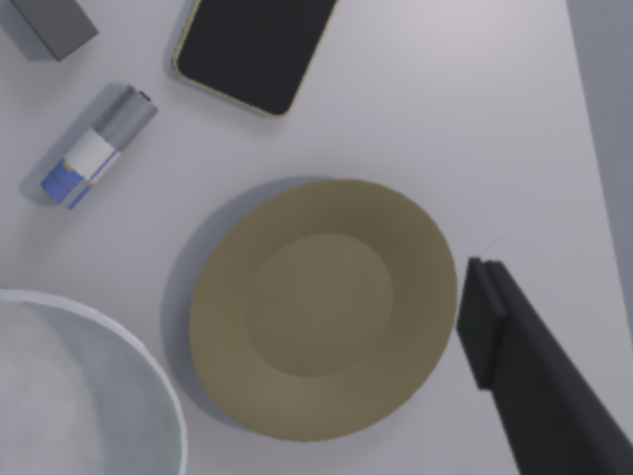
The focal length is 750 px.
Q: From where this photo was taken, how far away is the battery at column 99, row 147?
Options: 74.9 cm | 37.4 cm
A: 37.4 cm
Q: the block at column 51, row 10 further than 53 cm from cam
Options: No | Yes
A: No
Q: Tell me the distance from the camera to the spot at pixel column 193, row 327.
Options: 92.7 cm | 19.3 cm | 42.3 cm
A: 42.3 cm
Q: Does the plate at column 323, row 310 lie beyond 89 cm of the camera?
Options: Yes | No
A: No
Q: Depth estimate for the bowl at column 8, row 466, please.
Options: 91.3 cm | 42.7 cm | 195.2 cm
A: 42.7 cm
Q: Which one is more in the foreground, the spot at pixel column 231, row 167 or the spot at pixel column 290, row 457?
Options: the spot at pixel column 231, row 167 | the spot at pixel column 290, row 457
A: the spot at pixel column 231, row 167
